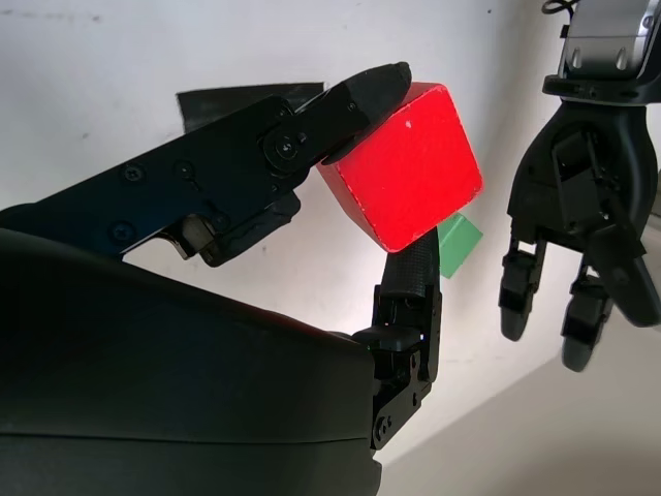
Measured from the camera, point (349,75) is 10 inches away.
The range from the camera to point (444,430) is 29 inches.
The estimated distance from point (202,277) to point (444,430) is 25 inches.
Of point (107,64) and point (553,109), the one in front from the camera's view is point (107,64).
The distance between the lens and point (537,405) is 39 inches.
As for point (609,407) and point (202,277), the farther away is point (609,407).
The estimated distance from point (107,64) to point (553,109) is 15 inches.
